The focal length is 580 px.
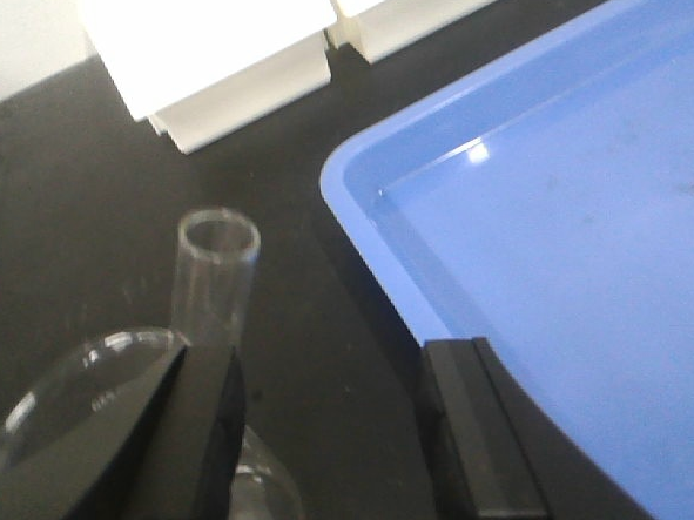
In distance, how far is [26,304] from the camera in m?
0.38

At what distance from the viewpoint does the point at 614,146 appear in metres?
0.32

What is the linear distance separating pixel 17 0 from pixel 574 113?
0.54 metres

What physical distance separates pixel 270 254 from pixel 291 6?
0.18 metres

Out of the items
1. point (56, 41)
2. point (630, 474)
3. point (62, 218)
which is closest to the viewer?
point (630, 474)

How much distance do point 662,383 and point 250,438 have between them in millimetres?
172

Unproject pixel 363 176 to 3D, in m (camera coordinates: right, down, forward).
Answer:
(0.010, -0.049, 0.335)

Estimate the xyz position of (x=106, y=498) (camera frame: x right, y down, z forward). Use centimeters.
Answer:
(-2.8, 2.8, 6.9)

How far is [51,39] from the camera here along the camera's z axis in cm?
59.2

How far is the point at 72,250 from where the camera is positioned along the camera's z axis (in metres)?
0.40

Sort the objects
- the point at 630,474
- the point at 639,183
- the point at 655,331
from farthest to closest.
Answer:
the point at 639,183 > the point at 655,331 > the point at 630,474

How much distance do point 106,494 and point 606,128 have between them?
0.33 meters

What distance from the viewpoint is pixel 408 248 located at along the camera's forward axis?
1.026ft

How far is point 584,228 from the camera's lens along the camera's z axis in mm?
291

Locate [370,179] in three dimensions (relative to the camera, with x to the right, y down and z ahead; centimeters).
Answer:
(1.4, -4.8, 33.9)

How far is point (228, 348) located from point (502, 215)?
0.23 meters

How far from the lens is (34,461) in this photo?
0.234ft

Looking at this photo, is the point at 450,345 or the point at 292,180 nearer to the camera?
the point at 450,345

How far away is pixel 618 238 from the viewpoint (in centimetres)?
28.1

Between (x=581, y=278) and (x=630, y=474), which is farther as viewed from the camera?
(x=581, y=278)

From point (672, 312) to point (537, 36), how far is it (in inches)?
9.37

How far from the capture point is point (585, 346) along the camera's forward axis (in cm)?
25.2

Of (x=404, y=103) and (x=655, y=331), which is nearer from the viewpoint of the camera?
(x=655, y=331)
